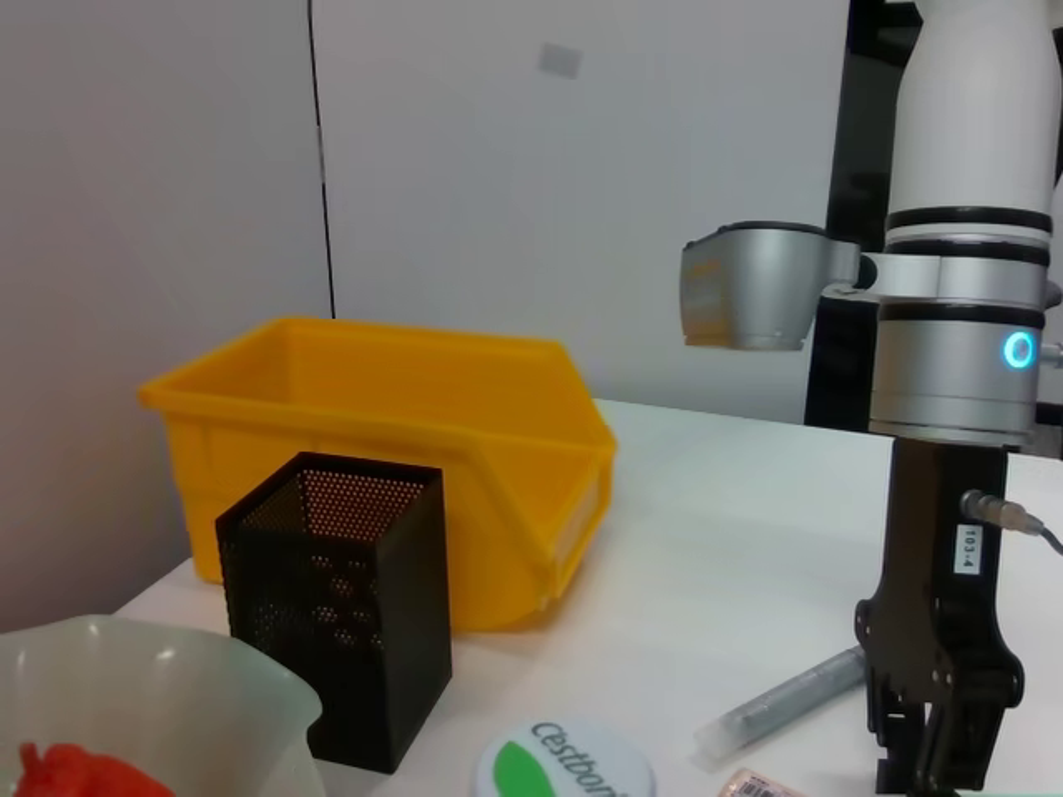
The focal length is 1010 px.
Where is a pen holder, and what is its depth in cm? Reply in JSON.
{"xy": [334, 548], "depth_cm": 38.6}
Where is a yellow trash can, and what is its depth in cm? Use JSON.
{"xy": [492, 410], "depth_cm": 59.5}
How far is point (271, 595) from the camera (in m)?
0.404
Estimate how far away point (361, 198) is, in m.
0.830
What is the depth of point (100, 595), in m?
0.604
